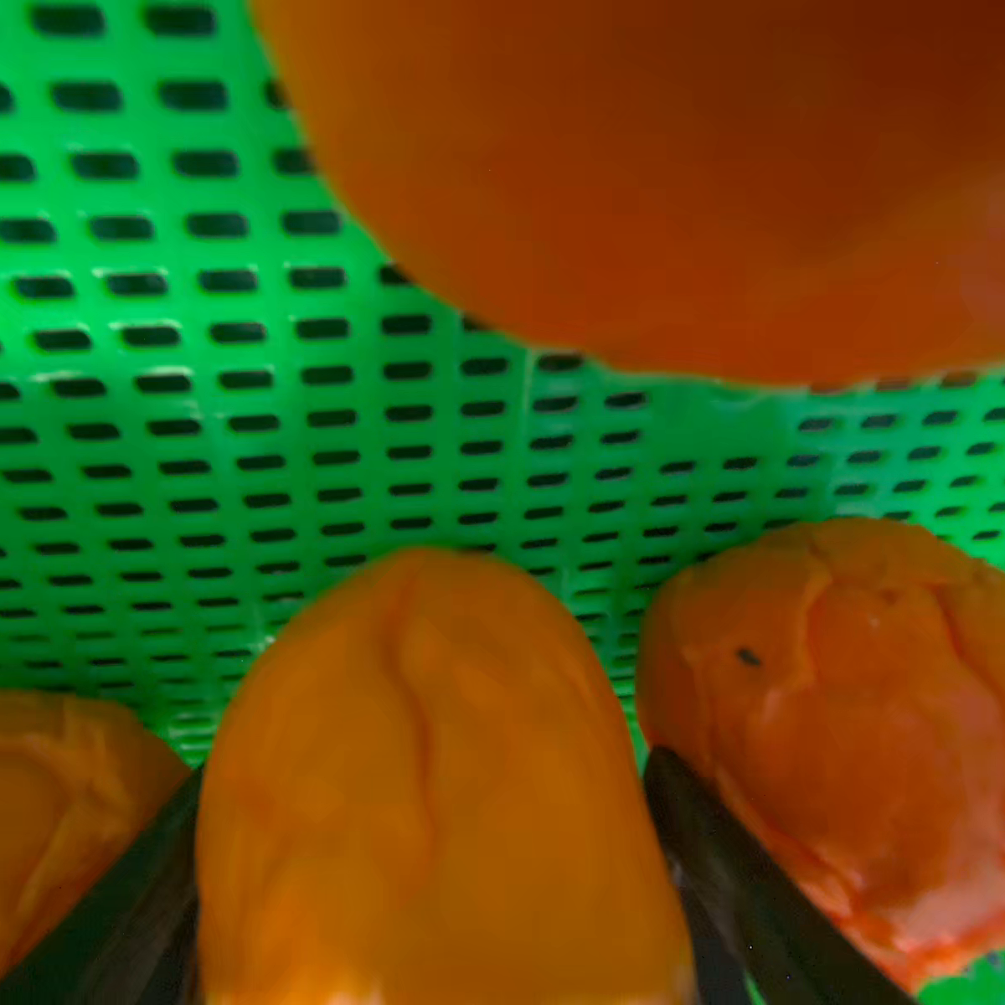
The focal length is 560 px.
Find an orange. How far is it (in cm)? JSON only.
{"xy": [427, 849], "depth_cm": 6.2}
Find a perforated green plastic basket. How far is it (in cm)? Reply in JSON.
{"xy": [42, 392], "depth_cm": 8.4}
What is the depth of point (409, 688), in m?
0.073
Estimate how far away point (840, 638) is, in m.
0.084
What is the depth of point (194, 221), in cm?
7.4
